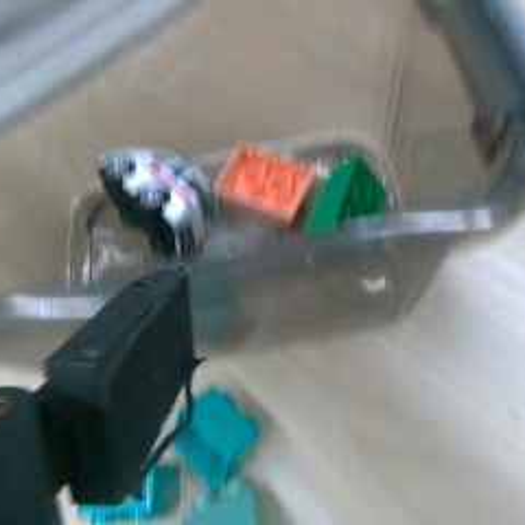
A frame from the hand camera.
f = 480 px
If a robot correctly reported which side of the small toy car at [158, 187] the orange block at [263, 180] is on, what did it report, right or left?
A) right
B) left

A

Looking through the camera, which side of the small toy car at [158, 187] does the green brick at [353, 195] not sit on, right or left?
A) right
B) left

B

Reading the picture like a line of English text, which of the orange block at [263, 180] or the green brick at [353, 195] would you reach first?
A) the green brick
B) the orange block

B

